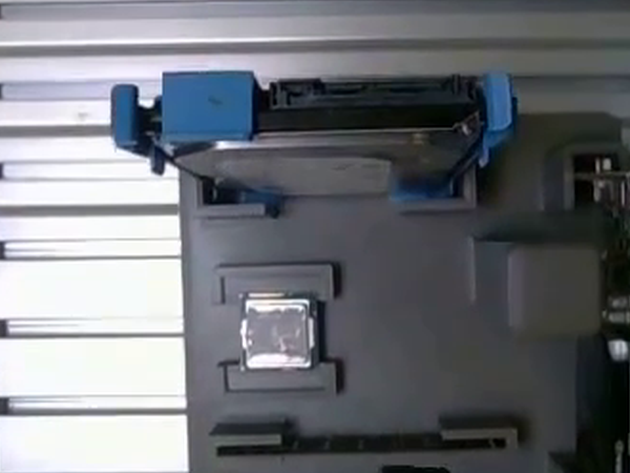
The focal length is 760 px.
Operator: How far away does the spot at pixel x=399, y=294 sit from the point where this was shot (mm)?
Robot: Approximately 366mm
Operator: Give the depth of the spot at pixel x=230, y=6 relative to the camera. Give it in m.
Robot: Approximately 0.380m
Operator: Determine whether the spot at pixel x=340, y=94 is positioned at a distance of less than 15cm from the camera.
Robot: No
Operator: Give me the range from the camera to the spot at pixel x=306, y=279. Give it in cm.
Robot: Approximately 36.1cm
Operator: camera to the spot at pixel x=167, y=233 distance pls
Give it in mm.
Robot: Approximately 382mm
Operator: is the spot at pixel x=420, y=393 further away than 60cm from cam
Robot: No
